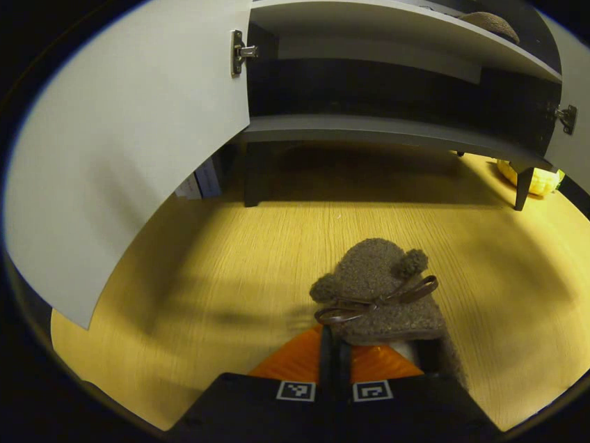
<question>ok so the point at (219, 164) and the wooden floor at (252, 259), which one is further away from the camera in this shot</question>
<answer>the point at (219, 164)</answer>
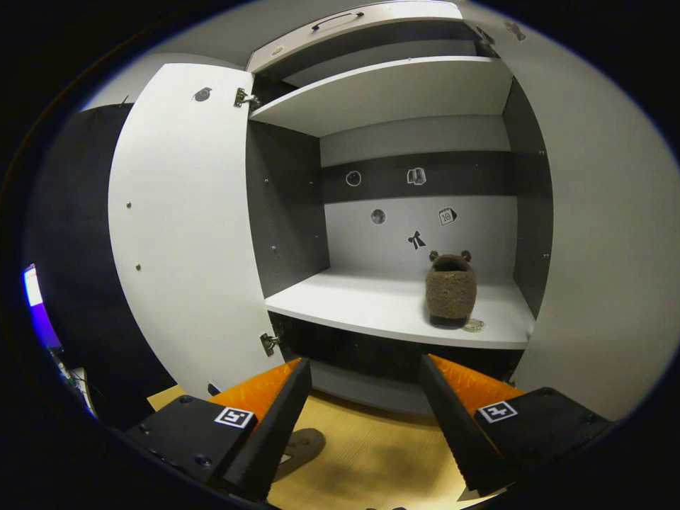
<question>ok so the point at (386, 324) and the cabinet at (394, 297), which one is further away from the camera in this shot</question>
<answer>the cabinet at (394, 297)</answer>
